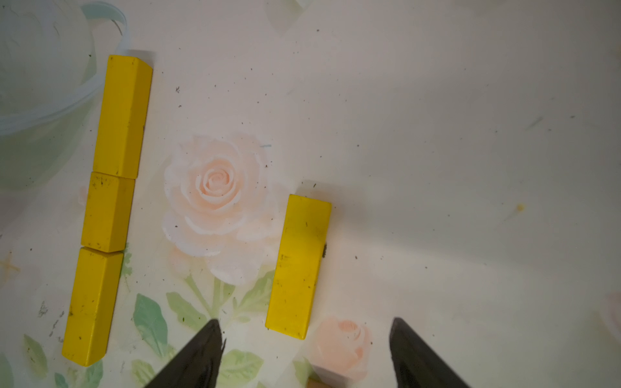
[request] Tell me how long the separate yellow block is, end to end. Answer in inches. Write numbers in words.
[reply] four inches
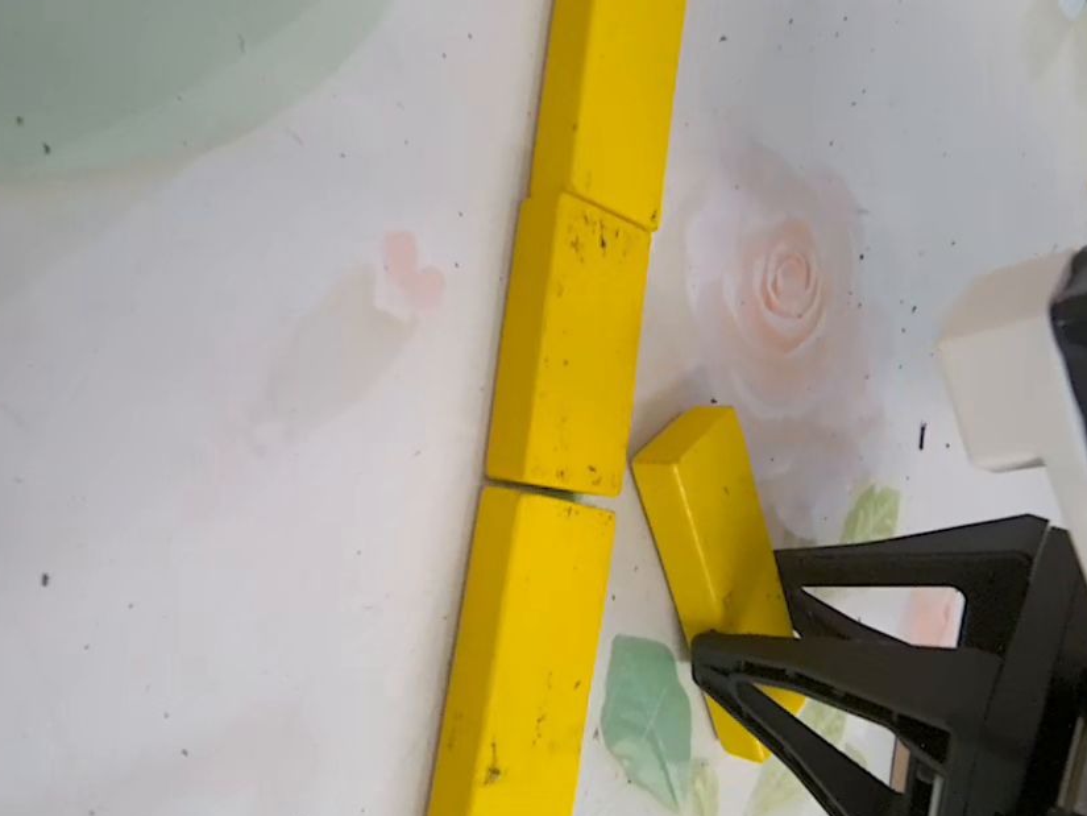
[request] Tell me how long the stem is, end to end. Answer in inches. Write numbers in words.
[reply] two inches
